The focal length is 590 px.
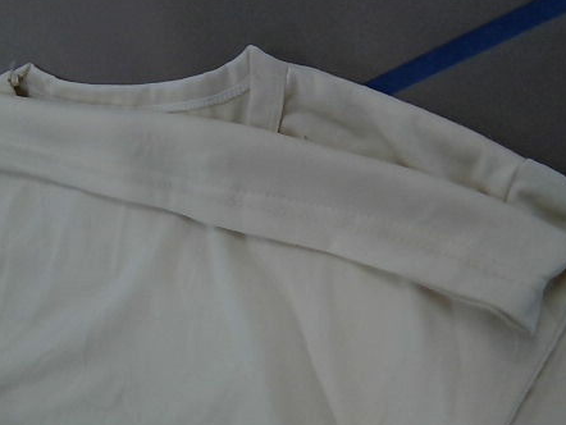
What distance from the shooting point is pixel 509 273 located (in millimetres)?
231

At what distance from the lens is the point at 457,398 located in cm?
24.3

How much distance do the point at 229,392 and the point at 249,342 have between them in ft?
0.088

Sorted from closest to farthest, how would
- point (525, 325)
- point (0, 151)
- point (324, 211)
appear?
point (525, 325) < point (324, 211) < point (0, 151)

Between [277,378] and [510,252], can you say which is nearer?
[510,252]

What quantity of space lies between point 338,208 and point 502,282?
74 mm

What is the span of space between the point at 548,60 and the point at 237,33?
0.457 ft

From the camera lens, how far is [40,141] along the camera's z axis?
33.0 centimetres

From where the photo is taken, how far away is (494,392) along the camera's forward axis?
0.237 m

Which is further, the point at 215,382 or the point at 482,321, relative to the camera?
the point at 215,382

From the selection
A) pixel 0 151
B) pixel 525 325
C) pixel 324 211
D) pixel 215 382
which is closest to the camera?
pixel 525 325

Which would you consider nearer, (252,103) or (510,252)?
(510,252)

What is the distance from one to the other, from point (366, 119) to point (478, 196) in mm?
58

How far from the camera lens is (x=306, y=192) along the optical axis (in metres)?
0.265

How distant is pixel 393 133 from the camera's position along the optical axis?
25.3 centimetres

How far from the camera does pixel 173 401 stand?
0.981 feet

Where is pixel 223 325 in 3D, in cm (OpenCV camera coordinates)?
(-2.9, 5.5, 28.8)

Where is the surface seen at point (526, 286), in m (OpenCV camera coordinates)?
(0.094, 0.029, 0.229)

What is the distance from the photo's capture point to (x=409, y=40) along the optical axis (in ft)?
0.830

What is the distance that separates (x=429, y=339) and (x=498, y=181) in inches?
2.82

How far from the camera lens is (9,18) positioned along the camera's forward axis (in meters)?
0.345

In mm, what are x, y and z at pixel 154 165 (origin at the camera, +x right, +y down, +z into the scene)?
(-65, -24, 298)
